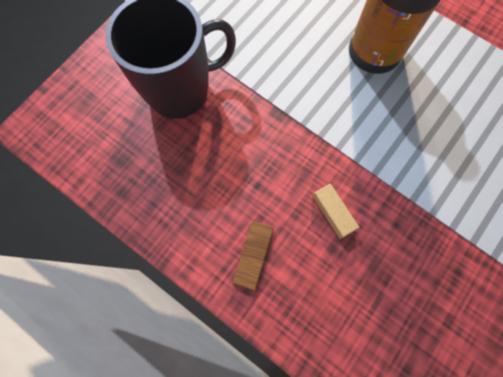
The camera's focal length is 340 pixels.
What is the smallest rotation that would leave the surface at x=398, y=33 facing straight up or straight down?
90 deg
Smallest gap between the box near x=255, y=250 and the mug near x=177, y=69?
139 mm
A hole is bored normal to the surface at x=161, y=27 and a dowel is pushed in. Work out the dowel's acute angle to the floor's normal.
88 deg
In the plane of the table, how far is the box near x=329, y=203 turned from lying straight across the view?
60 deg
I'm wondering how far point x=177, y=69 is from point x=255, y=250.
185 mm
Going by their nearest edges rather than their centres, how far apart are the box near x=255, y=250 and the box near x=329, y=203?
54 mm
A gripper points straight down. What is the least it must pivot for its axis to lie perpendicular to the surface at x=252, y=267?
0 deg
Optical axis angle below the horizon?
75 deg
